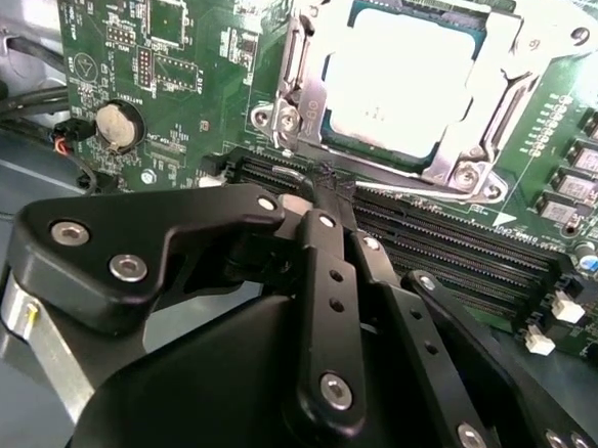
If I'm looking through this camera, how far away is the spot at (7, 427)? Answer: 11.6 centimetres
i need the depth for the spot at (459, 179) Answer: 14.9 centimetres
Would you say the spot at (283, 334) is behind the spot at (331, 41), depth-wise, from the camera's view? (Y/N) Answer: N
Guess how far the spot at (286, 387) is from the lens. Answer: 6.7 centimetres
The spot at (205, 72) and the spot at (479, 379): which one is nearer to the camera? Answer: The spot at (479, 379)
